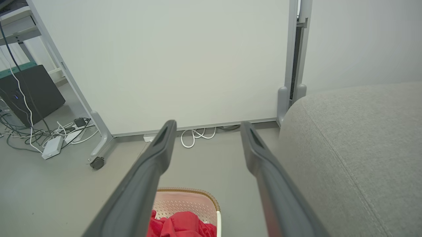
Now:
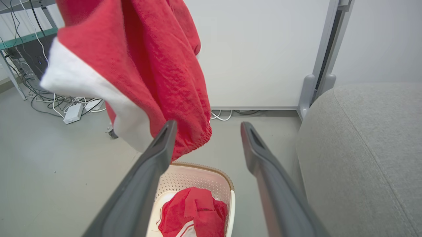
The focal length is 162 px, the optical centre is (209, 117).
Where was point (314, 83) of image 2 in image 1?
[287, 94]
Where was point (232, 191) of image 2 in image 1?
[218, 211]
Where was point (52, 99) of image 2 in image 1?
[29, 134]
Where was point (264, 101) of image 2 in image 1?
[245, 116]
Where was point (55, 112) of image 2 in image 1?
[33, 147]
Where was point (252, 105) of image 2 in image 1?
[234, 120]
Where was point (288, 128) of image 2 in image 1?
[271, 139]
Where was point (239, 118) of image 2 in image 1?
[223, 135]
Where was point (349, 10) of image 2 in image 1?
[307, 26]
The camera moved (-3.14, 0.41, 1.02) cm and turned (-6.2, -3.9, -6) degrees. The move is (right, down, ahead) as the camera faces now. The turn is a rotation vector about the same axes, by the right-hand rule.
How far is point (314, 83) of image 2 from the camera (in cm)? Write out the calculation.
In image 1: (287, 94)
Lens distortion: small
Corrected for the turn = (287, 94) rotated by (6.2, 3.9, 6) degrees = (306, 84)
Disparity in x = 306 - 314 = -8 px, too small to triangulate
Estimated depth ~ 68.3 cm
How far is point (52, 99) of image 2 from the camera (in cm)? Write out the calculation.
In image 1: (29, 134)
Lens distortion: too large to triangulate
Estimated depth ~ 138.4 cm
